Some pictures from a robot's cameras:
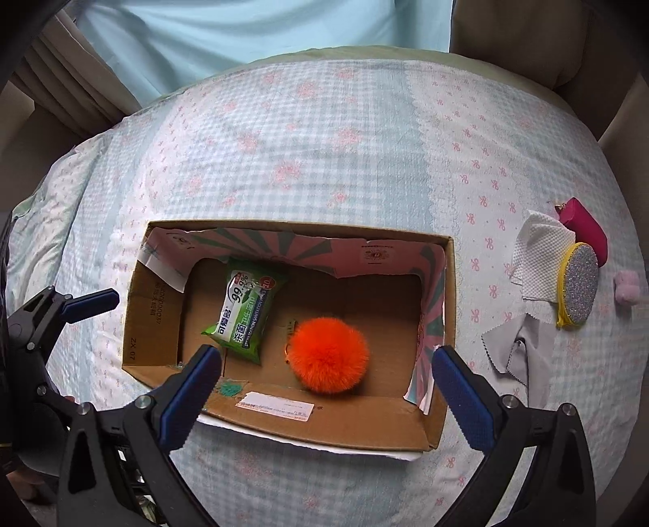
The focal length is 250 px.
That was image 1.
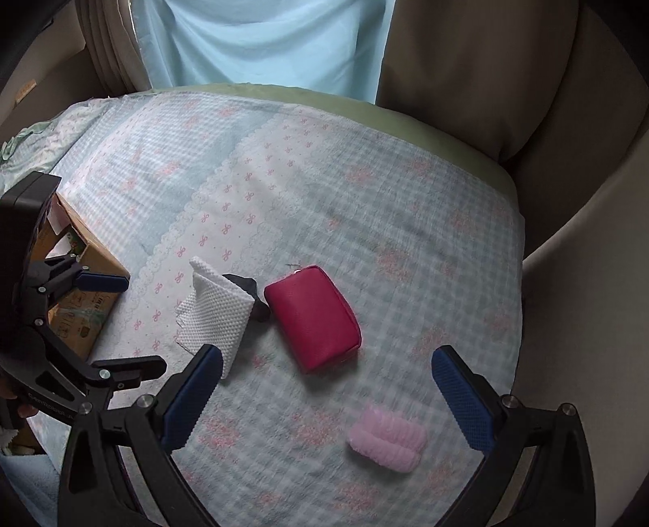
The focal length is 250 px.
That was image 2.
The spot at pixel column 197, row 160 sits 38.7 cm from the camera.
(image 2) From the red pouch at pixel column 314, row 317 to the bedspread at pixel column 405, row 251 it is 15.4 cm.
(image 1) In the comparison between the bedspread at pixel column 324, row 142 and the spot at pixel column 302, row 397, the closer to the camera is the spot at pixel column 302, row 397.
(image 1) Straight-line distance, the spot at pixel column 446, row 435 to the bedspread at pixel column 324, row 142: 42.6 cm.
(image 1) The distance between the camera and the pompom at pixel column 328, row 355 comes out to 20.8 cm.
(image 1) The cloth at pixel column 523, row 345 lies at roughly 21.9 cm from the camera.
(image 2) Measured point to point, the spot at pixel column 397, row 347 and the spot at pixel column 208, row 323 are 21.2 cm apart.
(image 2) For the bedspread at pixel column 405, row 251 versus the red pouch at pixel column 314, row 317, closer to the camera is the red pouch.
